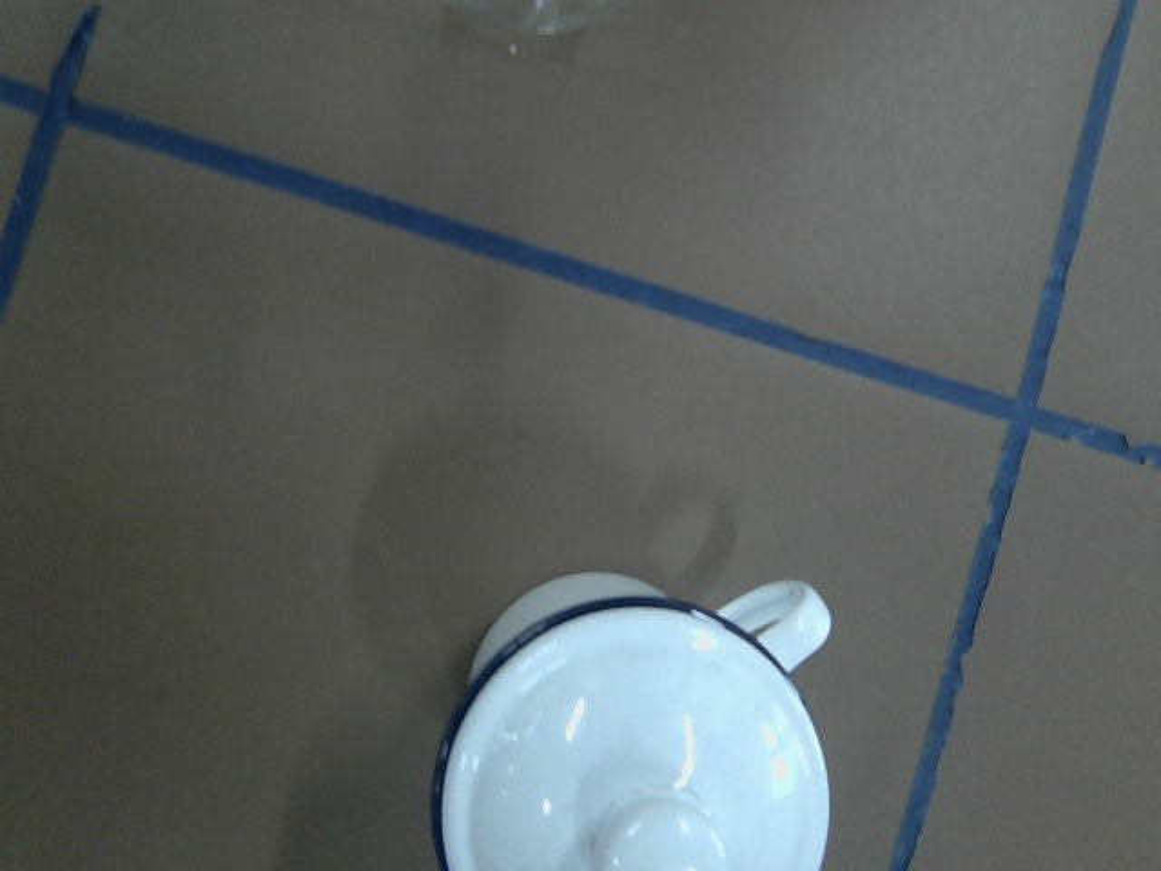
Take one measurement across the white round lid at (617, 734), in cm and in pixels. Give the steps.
Physical span ≈ 9.9 cm
Endpoints: (448, 734), (815, 734)
Span in pixels = 815 - 448 = 367 px
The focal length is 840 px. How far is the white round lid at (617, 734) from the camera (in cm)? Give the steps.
Depth = focal length * physical span / span in pixels = 840 * 9.9 / 367 = 22.7 cm
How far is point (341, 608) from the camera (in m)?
0.322
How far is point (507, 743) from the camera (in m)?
0.222
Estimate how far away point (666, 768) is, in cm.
21.9
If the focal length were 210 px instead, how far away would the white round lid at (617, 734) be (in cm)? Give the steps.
Depth = focal length * physical span / span in pixels = 210 * 9.9 / 367 = 5.7 cm
